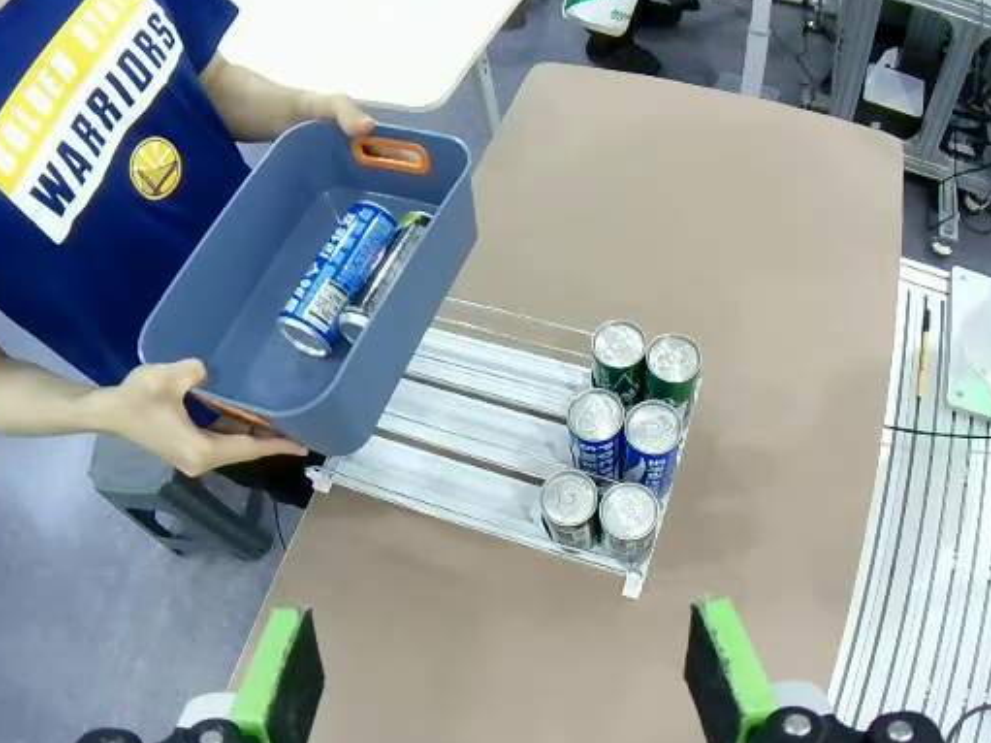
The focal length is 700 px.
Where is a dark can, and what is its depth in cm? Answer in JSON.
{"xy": [594, 414], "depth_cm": 61.7}
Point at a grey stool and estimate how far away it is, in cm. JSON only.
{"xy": [134, 480], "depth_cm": 137.0}
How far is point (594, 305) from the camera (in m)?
0.83
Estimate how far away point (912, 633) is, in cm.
73.1
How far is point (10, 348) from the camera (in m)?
2.15
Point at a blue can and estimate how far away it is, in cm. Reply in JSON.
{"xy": [340, 272], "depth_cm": 56.3}
